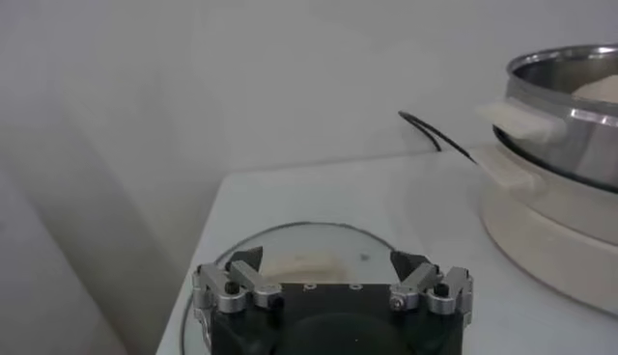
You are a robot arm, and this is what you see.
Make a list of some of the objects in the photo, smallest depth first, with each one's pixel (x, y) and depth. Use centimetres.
- metal steamer pot: [556, 152]; 31.0 cm
- white electric cooker: [551, 205]; 32.6 cm
- black power cord: [418, 123]; 63.3 cm

